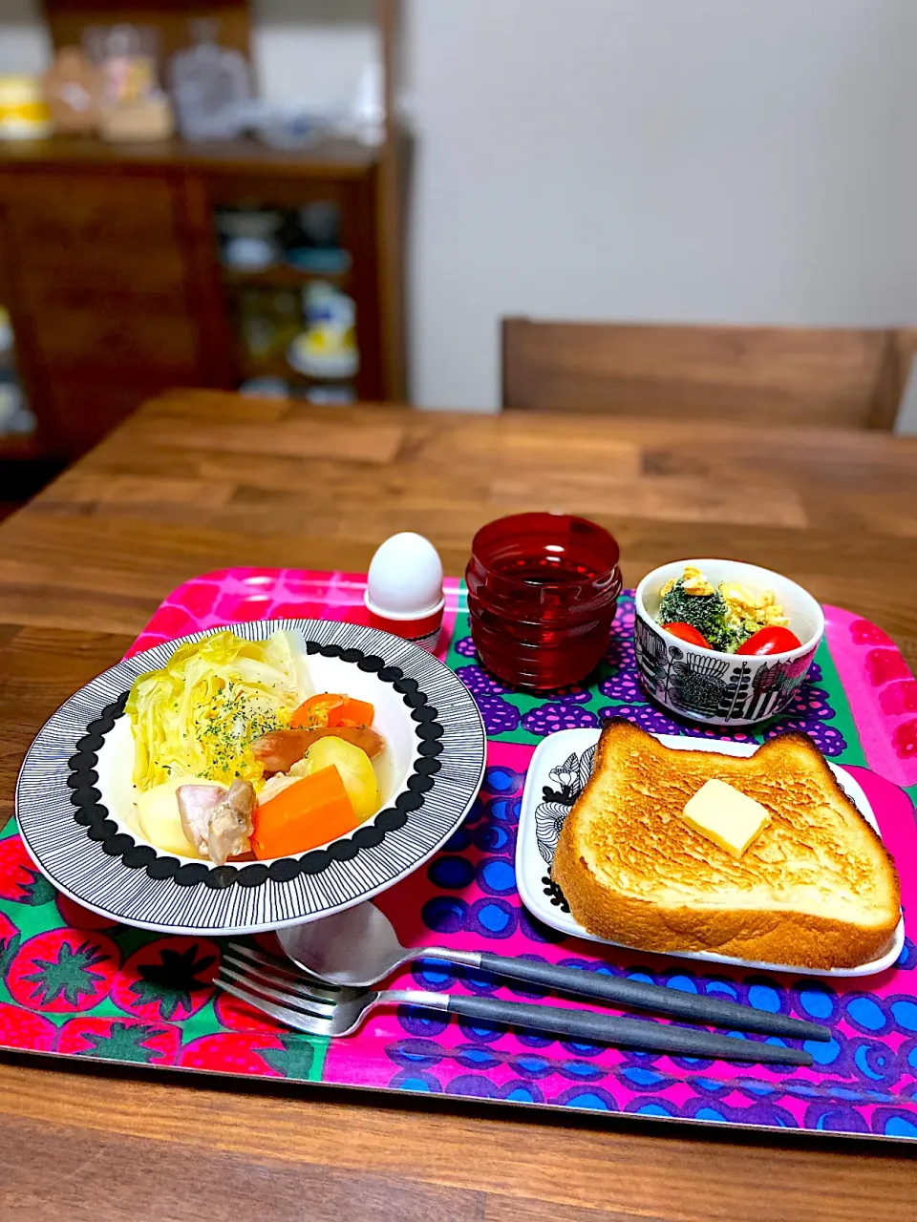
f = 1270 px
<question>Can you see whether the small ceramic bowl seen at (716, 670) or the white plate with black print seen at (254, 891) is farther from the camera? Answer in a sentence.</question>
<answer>The small ceramic bowl is more distant.</answer>
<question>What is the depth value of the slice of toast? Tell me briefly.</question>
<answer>Roughly 46.0 centimeters from the viewpoint.</answer>
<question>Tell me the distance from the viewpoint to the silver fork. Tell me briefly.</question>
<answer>Roughly 43.1 centimeters.</answer>
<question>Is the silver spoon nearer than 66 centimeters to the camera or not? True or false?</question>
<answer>True.</answer>
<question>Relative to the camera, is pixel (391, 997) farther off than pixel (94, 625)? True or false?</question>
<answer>False.</answer>
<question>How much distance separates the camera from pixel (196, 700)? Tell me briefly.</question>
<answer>About 51.6 centimeters from the camera.</answer>
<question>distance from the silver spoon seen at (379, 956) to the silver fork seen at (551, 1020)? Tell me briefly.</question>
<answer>roughly 6.5 centimeters</answer>
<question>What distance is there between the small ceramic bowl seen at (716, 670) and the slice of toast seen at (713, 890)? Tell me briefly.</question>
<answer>Estimated: 11.7 centimeters.</answer>
